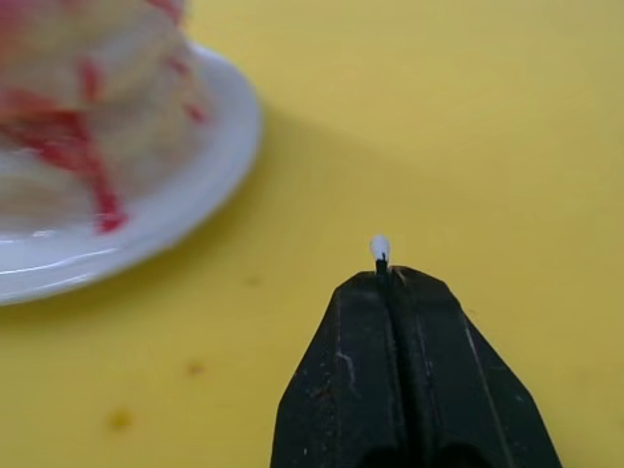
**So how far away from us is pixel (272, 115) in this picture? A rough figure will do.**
about 19 cm

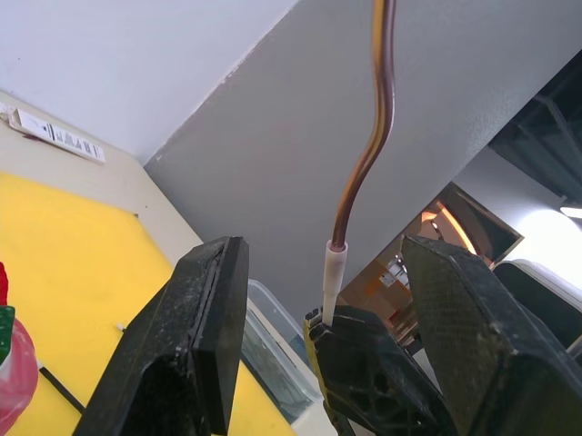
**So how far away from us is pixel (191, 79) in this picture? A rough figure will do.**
about 80 cm

